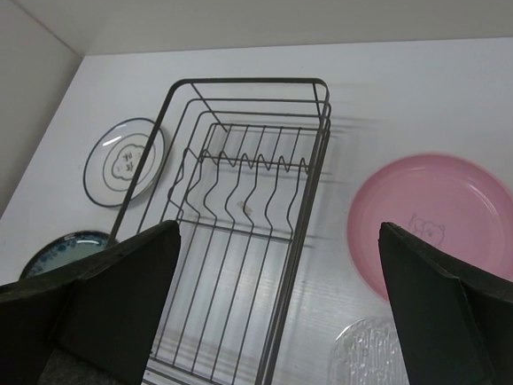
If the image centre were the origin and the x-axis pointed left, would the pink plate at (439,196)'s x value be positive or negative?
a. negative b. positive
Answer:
a
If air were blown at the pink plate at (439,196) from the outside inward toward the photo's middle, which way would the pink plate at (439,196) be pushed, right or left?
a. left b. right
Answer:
a
